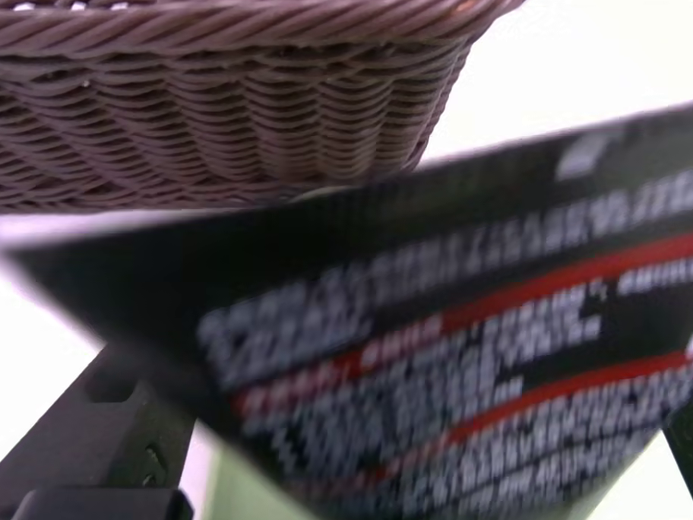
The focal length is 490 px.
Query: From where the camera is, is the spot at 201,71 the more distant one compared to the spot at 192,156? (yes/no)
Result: No
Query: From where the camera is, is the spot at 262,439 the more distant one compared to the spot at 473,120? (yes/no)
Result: No
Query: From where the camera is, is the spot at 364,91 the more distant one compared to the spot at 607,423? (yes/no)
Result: Yes
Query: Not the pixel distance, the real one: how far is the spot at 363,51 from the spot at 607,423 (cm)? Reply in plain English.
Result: Straight-line distance, the spot at 363,51 to the spot at 607,423: 10.2 centimetres.
